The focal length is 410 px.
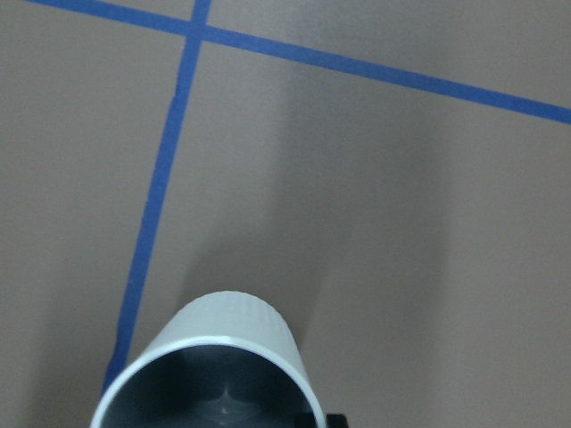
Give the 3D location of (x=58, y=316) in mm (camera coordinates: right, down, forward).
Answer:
(-130, 59, 234)

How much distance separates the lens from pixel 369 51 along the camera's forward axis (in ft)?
0.851

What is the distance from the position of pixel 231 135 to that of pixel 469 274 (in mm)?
168

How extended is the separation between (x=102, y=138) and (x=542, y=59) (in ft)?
0.924

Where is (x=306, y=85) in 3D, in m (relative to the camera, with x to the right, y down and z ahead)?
(0.012, -0.079, 0.255)

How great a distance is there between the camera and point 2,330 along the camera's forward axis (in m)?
0.231

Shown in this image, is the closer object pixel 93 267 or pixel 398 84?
pixel 93 267

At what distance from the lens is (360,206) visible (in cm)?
25.1

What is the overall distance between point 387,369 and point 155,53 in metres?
0.235

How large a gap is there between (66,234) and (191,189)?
76 mm

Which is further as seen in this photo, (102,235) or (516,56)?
(516,56)

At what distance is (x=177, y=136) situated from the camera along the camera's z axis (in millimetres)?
247

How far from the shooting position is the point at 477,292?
25.1cm

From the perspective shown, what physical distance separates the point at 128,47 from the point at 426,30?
186 mm

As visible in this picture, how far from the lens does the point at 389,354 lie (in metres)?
0.244

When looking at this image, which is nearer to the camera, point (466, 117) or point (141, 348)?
point (141, 348)

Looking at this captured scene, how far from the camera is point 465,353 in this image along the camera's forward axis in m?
0.247

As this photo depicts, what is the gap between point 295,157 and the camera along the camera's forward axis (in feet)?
0.823

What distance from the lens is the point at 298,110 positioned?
253 mm

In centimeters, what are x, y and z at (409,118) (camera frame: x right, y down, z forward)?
(7.7, -5.9, 25.7)

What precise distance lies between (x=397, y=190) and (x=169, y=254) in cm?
14.2
